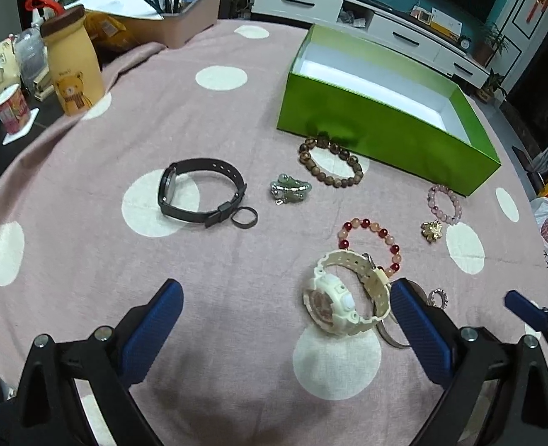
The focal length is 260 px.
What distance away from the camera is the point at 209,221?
0.192 metres

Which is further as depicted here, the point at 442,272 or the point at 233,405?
the point at 442,272

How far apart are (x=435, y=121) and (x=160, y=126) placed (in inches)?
16.67

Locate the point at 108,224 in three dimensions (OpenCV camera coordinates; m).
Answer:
(-0.142, 0.003, 0.186)

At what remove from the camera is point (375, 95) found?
1.132 ft

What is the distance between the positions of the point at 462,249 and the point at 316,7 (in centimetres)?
180.2

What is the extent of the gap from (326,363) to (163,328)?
0.415 ft

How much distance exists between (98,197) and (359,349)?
25.8cm

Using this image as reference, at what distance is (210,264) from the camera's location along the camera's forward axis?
188 millimetres

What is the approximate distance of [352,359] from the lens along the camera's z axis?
0.168 metres

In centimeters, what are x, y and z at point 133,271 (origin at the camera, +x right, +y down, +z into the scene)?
(-10.9, 3.9, 17.3)

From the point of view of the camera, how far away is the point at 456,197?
10.37 inches

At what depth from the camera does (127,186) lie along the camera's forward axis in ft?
0.676

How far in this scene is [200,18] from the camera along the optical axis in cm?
34.6

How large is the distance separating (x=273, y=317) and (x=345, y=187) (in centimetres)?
14.3

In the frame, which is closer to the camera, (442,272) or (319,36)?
(442,272)

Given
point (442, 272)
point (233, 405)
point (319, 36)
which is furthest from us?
point (319, 36)

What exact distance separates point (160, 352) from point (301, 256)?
0.132 m

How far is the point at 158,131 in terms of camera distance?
0.242 meters

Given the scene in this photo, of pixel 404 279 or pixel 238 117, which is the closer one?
pixel 404 279

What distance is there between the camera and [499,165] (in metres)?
0.211

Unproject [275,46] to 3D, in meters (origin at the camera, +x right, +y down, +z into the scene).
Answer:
(-0.002, -0.314, 0.378)

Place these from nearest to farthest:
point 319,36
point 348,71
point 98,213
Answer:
1. point 98,213
2. point 319,36
3. point 348,71
